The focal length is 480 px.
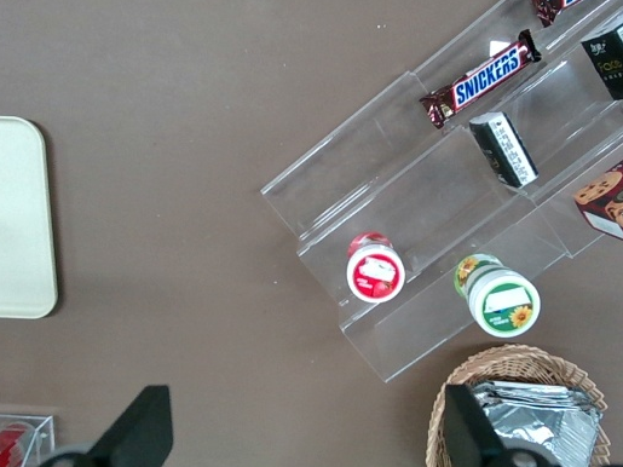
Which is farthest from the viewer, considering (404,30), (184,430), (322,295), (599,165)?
(184,430)

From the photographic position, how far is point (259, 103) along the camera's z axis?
56.8 cm

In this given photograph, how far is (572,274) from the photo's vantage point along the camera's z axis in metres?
0.590

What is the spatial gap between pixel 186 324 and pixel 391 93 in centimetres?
38.8

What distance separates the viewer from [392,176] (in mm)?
571

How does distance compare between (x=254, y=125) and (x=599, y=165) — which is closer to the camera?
(x=599, y=165)

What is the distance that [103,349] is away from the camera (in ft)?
2.138

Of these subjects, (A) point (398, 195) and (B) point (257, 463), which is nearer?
(A) point (398, 195)

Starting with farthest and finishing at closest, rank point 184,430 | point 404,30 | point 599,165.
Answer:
point 184,430 → point 404,30 → point 599,165

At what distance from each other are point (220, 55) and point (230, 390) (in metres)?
0.425

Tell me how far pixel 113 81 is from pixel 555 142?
0.525 m

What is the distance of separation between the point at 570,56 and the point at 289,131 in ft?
1.088

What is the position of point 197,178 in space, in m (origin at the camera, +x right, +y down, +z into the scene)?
(-0.138, -0.067, 0.591)

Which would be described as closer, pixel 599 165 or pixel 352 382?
pixel 599 165

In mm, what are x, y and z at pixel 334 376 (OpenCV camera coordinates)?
(31, 190, 639)

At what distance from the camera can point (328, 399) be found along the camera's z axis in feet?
2.121

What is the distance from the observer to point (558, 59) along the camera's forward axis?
51.9 cm

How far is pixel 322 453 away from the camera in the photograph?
663mm

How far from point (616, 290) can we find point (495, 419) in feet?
0.733

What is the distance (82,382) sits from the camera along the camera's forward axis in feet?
2.178

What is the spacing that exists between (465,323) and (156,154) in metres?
0.408

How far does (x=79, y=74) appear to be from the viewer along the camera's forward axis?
1.878 feet

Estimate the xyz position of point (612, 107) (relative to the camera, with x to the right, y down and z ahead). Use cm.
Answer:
(34.7, -14.6, 53.4)
